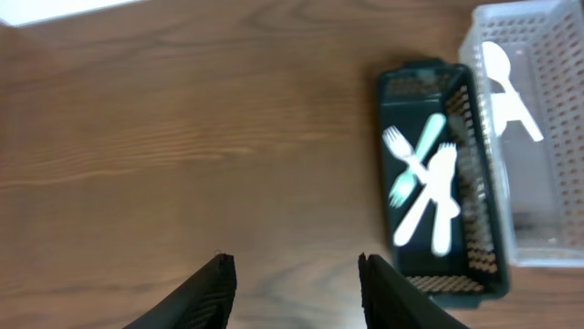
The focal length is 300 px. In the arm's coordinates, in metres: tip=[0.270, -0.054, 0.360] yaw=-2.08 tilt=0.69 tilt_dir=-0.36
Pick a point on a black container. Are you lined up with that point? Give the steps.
Black container: pixel (426, 88)
Going straight down, the gripper lands at: (322, 241)
Gap right in the picture ~ 0.156 m
Gap up in the picture ~ 0.220 m
Picture right, in the arm's axes = (cos(yaw), sin(yaw)) = (cos(-2.08), sin(-2.08)) = (-0.487, -0.873)
Picture up, in the arm's axes = (-sin(yaw), cos(yaw)) = (0.873, -0.487)
Move = gap right * picture right + gap up * picture up = 0.156 * (-0.487, -0.873) + 0.220 * (0.873, -0.487) = (0.116, -0.243) m
Target = tip + move = (0.270, -0.054) + (0.116, -0.243) = (0.386, -0.297) m
Length of the move = sqrt(0.116**2 + (-0.243)**2) = 0.269 m
Lined up (within 0.02 m)? 0.269 >= 0.02, so no
